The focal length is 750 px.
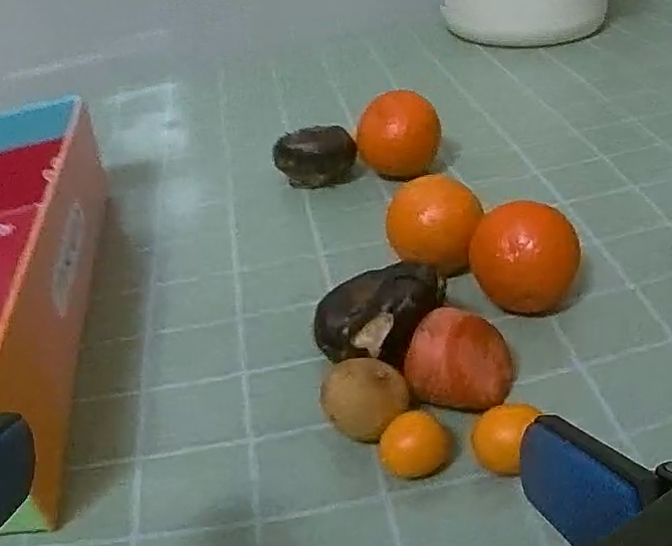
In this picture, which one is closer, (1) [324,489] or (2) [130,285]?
(1) [324,489]

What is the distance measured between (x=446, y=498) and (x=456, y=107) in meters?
0.275

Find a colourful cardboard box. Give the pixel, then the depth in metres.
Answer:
(39, 311), 0.234 metres

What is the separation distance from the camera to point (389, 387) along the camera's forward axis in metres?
0.215

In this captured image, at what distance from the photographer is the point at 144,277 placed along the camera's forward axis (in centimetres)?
32.2

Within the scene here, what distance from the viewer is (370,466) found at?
8.56 inches

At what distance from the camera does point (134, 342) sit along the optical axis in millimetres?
283

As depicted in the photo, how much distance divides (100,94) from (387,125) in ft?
0.950

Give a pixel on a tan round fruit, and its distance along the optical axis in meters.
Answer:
(363, 398), 0.212 meters

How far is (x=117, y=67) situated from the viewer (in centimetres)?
58.5

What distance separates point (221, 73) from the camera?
0.533 m

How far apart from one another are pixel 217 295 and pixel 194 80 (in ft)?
0.908

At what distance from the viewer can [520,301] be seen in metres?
0.253

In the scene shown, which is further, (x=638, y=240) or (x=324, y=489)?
(x=638, y=240)

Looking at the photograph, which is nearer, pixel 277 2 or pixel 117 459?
pixel 117 459

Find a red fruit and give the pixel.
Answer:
(458, 358)

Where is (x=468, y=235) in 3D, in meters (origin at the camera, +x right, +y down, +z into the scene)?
(0.049, -0.013, 0.276)

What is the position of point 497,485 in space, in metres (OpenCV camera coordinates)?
(0.046, 0.059, 0.203)

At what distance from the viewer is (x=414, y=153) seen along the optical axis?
34.6 cm

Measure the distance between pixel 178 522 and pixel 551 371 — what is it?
126 mm
